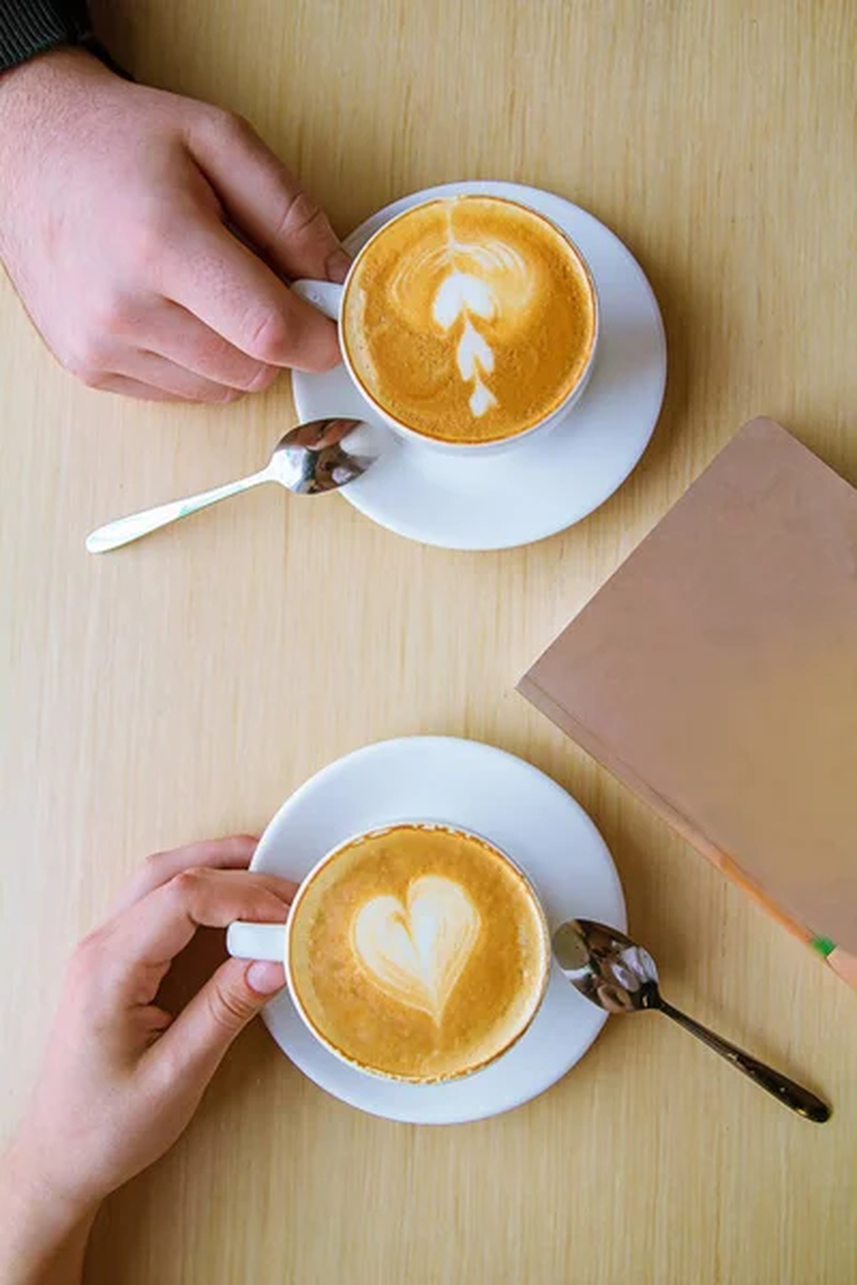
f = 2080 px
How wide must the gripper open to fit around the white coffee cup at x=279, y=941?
Roughly 0.090 m
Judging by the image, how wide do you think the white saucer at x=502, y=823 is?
Roughly 0.149 m
